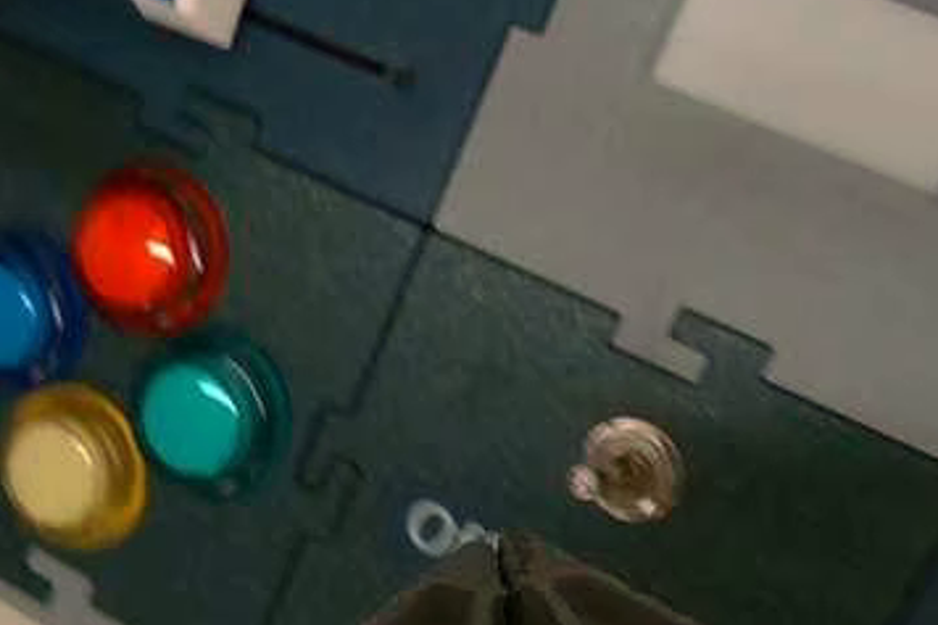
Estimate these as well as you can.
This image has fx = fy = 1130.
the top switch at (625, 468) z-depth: 196 mm.
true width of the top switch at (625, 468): 19 mm.
